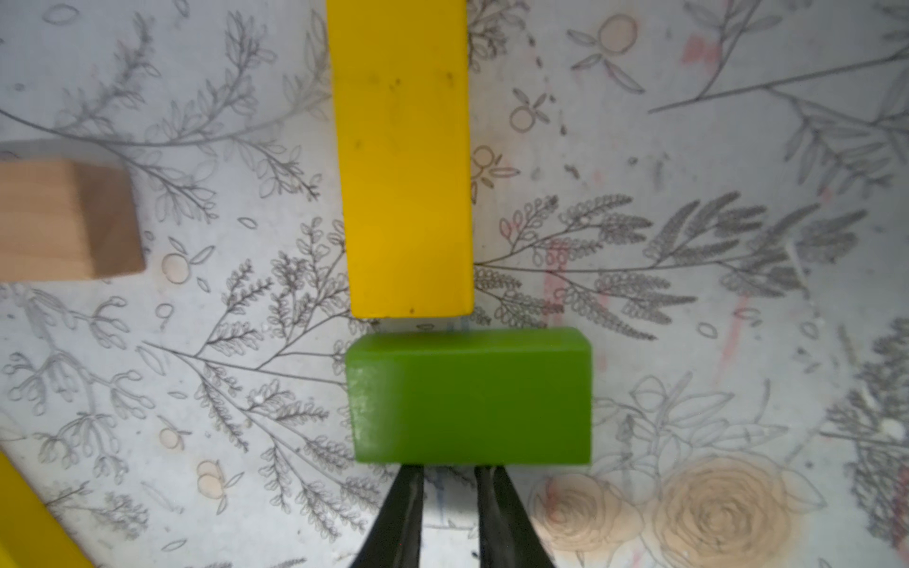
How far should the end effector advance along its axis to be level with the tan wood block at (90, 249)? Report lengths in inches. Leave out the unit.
0.6
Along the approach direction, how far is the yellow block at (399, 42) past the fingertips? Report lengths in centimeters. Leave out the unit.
1.8
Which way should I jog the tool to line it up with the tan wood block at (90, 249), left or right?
left
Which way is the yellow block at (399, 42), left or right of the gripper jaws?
left
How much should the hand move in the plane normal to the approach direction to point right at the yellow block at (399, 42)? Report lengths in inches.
0.4 to the left, 3.9 up
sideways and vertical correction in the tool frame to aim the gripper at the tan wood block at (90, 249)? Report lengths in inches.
3.7 to the left, 2.3 up
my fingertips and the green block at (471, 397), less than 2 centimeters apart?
no
